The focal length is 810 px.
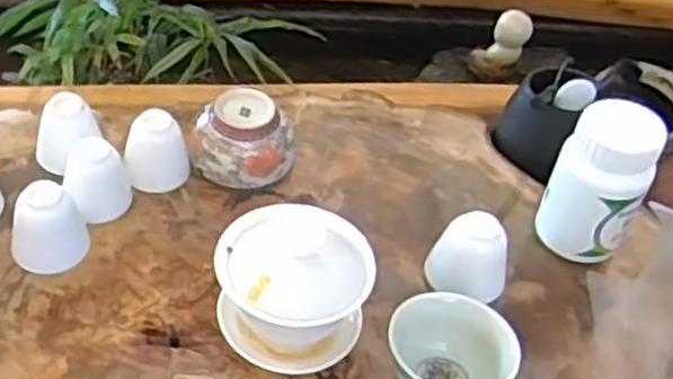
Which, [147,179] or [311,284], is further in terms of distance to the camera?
[147,179]

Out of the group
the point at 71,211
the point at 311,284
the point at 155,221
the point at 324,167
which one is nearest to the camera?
the point at 311,284

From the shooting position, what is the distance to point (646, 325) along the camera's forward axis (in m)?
0.549

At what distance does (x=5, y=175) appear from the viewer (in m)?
0.582

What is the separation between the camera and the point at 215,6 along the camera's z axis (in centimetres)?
93.0

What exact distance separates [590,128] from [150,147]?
29.5cm

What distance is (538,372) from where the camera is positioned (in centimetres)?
52.5

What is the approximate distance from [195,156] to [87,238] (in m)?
0.107

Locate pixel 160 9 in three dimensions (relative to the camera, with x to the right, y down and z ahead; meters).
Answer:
(-0.173, -0.176, 0.779)

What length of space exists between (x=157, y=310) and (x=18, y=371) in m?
0.096

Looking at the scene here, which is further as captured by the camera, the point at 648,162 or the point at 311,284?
the point at 648,162

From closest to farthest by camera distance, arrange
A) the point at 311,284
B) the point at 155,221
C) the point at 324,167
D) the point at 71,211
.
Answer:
the point at 311,284, the point at 71,211, the point at 155,221, the point at 324,167

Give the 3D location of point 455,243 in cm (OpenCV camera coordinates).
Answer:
(7.6, 3.5, 54.6)

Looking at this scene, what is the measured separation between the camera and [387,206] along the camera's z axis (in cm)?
61.6

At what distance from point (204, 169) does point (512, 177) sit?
0.779 ft

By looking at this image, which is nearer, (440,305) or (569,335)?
(440,305)

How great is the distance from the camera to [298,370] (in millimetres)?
496

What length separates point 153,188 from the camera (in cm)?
58.8

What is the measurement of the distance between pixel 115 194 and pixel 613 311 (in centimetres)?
35.0

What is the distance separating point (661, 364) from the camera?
53.3 cm

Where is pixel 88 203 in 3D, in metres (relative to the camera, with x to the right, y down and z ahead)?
(-0.175, 0.010, 0.551)

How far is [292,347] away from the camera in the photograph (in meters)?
0.501

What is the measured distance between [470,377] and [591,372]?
0.082 metres
